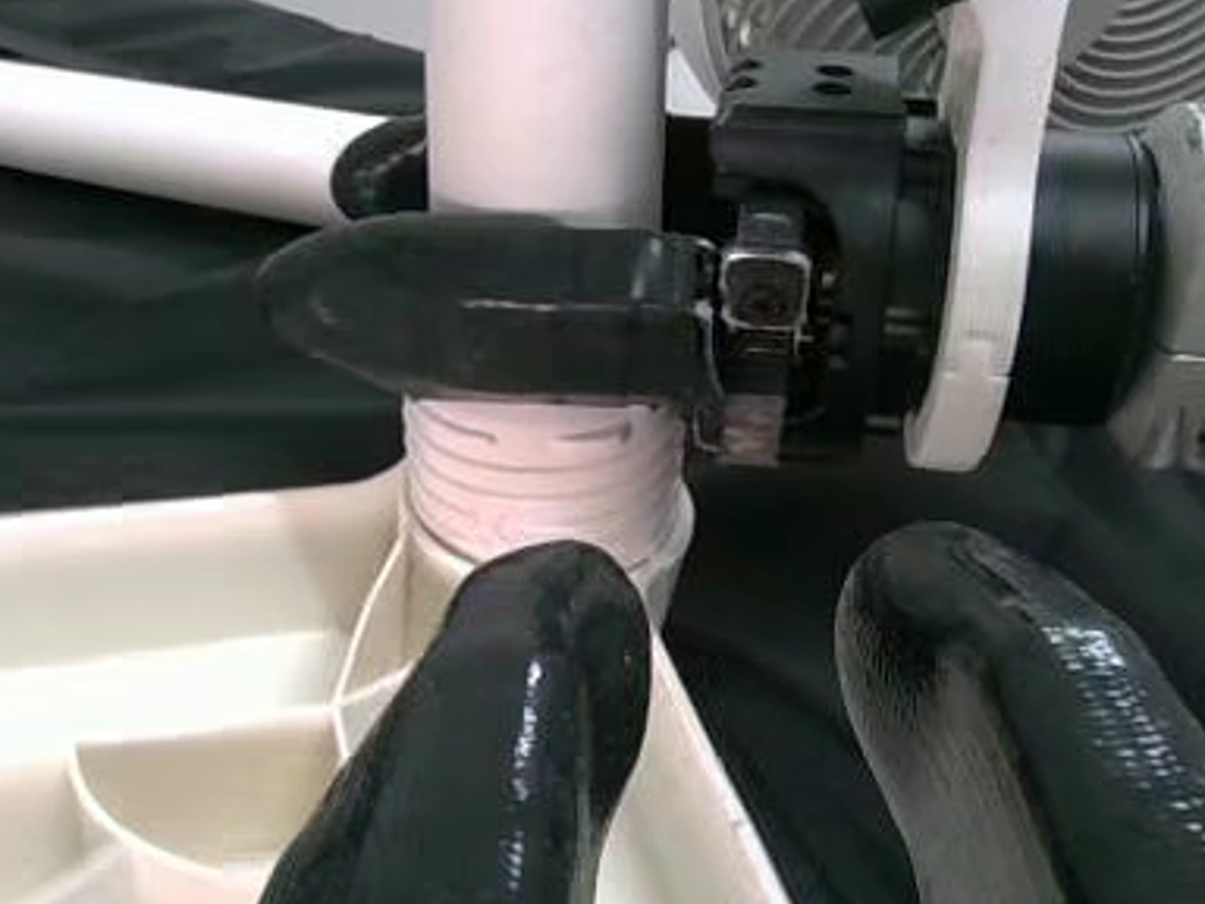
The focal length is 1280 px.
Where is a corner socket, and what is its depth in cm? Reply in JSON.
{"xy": [535, 491], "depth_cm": 19.7}
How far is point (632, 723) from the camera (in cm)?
9.5
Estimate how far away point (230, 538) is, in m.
0.22
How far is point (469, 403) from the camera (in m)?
0.19
